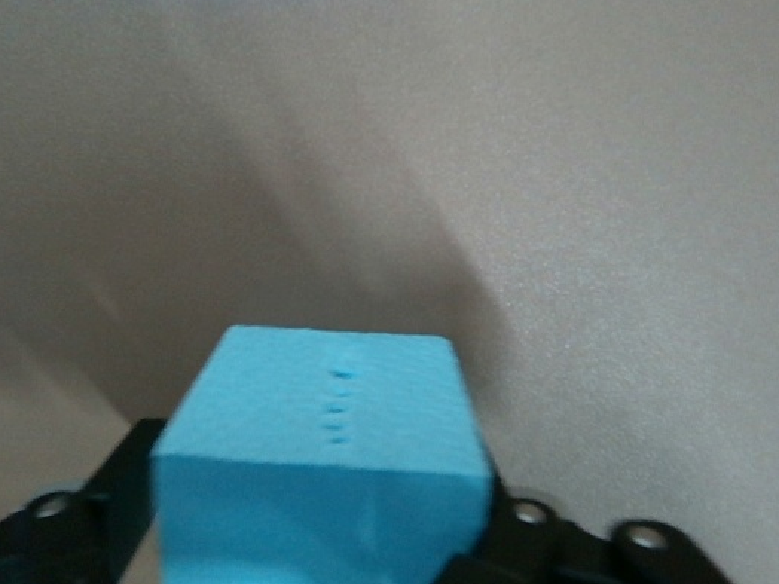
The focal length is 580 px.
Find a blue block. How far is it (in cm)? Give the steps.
Location: (320, 459)
Edge pixels: (155, 460), (488, 460)
Apparent size = 488 − 155 = 333 px
Real size ≈ 5.8 cm
Distance = focal length × real size ÷ apparent size = 580 × 5.8 ÷ 333 = 10.1 cm
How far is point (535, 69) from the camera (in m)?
0.137
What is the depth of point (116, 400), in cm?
16.4
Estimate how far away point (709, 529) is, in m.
0.163
